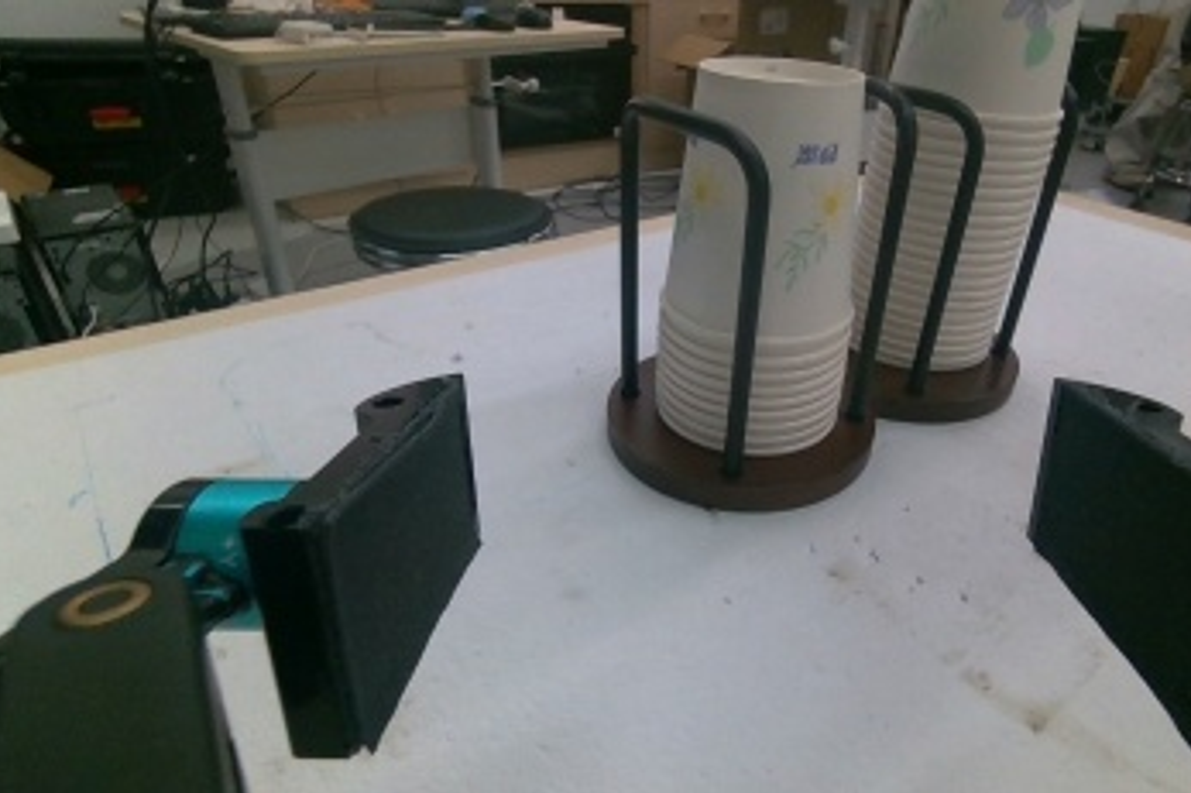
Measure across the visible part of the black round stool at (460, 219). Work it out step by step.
True size ~ 29.3 cm
Edges: (356, 240), (541, 203)
Apparent size = sqrt((541 - 356)**2 + (240 - 203)**2) = 189 px
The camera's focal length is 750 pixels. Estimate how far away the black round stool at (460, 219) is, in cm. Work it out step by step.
Depth = focal length * true size / apparent size = 750 * 29.3 / 189 = 116.3 cm
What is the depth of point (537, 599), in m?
0.23
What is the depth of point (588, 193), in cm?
267.2
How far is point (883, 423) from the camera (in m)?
0.32
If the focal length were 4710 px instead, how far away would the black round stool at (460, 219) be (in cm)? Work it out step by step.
Depth = focal length * true size / apparent size = 4710 * 29.3 / 189 = 730.2 cm
